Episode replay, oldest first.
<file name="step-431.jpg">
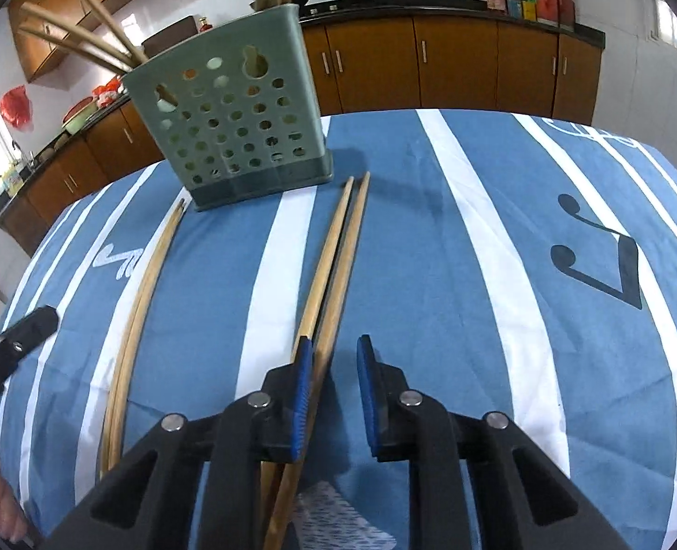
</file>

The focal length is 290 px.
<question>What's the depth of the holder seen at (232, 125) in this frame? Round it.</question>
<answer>about 7 inches</answer>
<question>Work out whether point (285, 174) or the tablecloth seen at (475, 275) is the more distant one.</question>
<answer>point (285, 174)</answer>
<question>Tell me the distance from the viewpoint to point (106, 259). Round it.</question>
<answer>about 9 inches</answer>
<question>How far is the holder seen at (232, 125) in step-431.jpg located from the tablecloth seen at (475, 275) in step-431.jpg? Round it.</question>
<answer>about 7 inches</answer>
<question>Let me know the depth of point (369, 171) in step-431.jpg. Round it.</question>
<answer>about 9 inches</answer>
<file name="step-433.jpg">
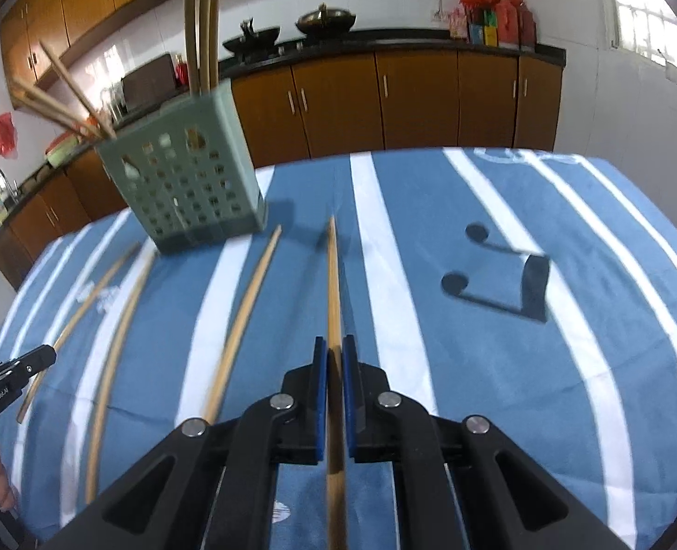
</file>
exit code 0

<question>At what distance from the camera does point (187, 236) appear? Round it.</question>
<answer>about 10 inches</answer>
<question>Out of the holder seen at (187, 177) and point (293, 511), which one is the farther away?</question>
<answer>the holder seen at (187, 177)</answer>
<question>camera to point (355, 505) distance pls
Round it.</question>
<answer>about 4 inches</answer>
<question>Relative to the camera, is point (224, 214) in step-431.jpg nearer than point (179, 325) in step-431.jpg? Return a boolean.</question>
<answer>false</answer>
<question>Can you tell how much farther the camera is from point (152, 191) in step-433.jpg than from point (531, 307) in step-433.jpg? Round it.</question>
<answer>about 2 inches</answer>
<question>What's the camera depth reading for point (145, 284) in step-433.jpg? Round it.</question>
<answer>about 10 inches</answer>
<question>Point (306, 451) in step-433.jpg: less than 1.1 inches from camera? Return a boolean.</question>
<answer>false</answer>
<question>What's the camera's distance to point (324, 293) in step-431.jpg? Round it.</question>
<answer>about 6 inches</answer>
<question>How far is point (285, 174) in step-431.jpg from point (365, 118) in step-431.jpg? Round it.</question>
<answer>about 6 inches</answer>
